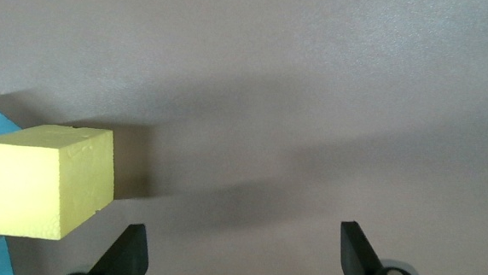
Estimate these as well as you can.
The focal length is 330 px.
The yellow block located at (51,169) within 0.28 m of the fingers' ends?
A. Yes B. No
A. Yes
